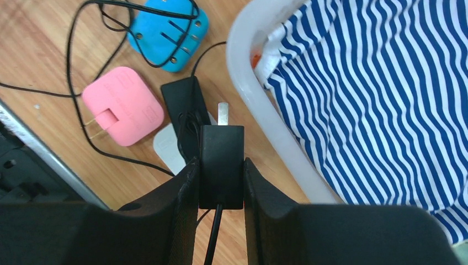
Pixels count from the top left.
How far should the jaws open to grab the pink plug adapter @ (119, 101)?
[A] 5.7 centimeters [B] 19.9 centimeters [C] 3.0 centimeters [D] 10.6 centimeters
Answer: A
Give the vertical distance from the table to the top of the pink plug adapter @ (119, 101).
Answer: 1.7 centimeters
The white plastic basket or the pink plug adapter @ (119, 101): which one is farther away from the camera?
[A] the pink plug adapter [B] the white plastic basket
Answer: A
